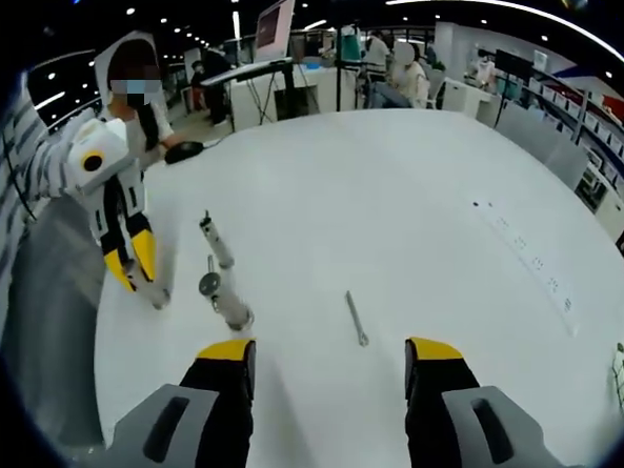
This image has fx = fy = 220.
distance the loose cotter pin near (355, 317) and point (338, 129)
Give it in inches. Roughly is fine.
About 17 inches.
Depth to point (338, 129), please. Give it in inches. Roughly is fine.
About 19 inches.
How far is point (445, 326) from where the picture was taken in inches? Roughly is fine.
About 6 inches.
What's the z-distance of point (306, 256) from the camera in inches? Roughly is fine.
About 9 inches.
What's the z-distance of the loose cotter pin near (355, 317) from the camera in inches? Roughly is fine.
About 7 inches.
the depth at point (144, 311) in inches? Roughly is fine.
About 7 inches.
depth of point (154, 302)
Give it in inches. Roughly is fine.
About 7 inches.
